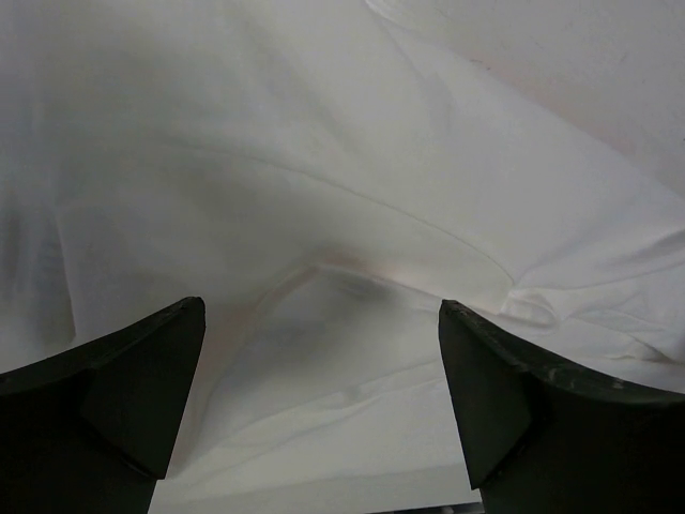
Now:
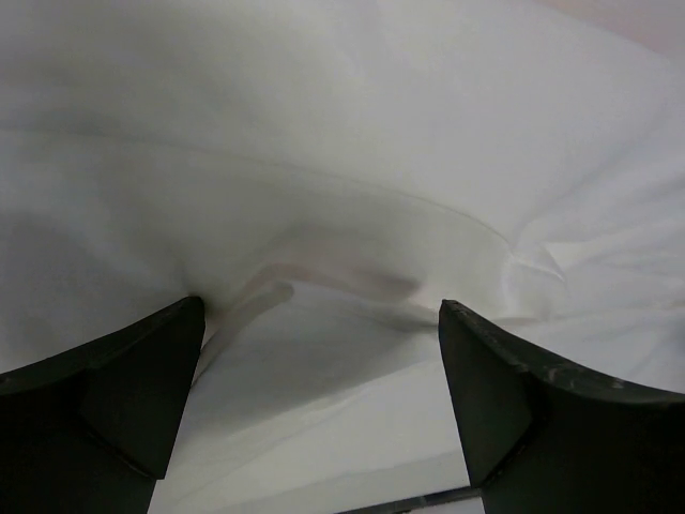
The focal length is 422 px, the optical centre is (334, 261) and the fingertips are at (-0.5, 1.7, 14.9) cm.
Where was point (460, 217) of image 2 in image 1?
[476, 256]
